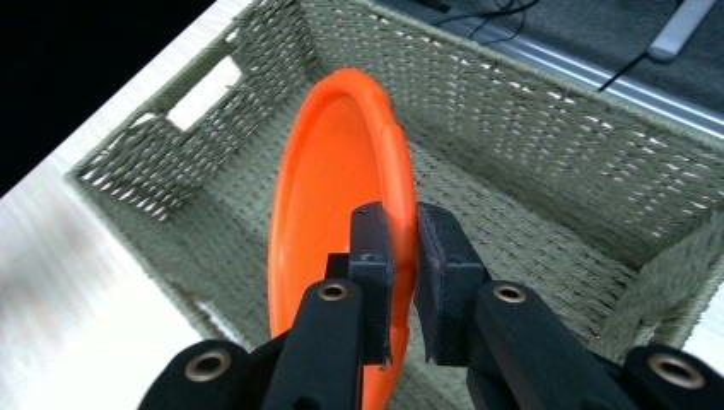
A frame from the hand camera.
> Which has more distance from the camera: pixel x=258, y=282 or pixel x=589, y=333? Answer in JSON.
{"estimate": "pixel x=258, y=282"}
> Looking at this photo, what's the depth of pixel x=72, y=243? [millimeters] Roughly is fine. Answer in JSON.
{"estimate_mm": 417}
> Which has the lower depth value, pixel x=390, y=253 or pixel x=154, y=229? Answer in JSON.
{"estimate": "pixel x=390, y=253"}
> Camera-to-pixel x=654, y=19 range? [millimeters] Roughly is fine. Answer in JSON.
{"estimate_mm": 1231}
